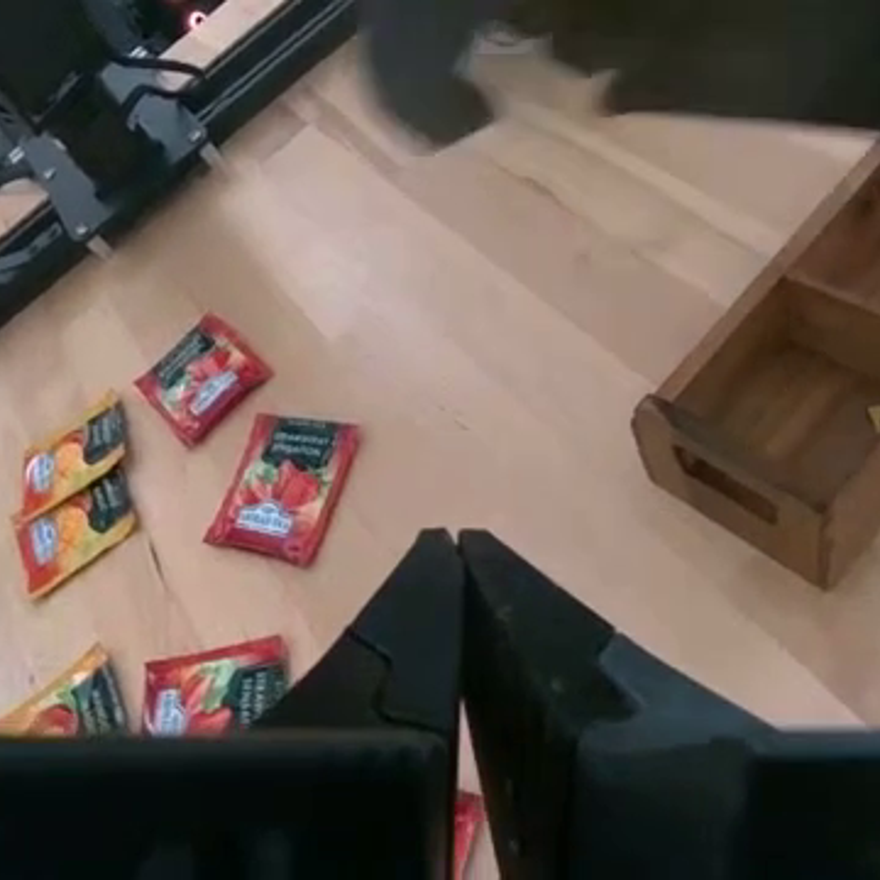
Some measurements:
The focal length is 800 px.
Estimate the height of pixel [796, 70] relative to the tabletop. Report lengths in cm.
18.5 centimeters.

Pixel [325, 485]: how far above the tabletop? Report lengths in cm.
0.0 centimeters.

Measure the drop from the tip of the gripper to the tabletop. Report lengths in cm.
20.7 centimeters.

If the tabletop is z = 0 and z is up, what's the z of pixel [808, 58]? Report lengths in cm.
18.7 centimeters.

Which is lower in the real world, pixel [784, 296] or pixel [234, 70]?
Pixel [234, 70].

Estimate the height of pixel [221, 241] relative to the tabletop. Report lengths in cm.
0.0 centimeters.

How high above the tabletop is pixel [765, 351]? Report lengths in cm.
2.2 centimeters.

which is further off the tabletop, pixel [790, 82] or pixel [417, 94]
Pixel [417, 94].

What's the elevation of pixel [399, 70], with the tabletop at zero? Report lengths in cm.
23.3 centimeters.

